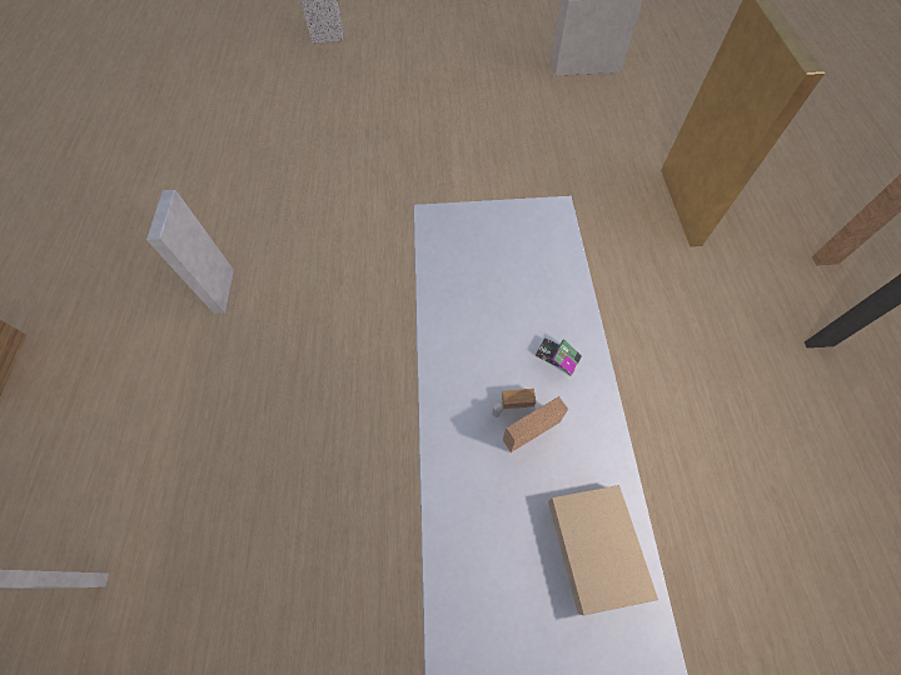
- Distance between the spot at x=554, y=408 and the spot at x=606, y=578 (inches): 14
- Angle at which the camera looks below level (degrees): 62
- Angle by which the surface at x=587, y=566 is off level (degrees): 0
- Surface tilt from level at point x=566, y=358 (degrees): 34
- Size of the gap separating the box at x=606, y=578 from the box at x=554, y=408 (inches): 5
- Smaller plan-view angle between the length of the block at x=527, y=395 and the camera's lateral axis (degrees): 4
